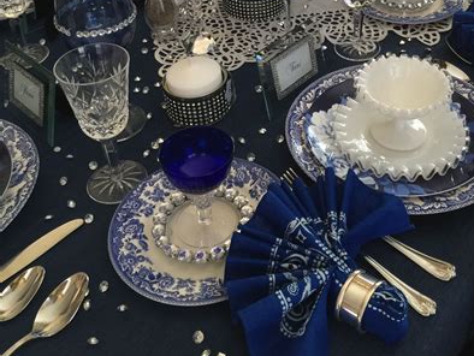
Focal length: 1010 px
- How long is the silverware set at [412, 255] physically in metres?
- roughly 0.196 metres
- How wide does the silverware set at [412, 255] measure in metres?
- roughly 0.041 metres
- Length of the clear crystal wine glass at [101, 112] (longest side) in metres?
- roughly 0.172 metres
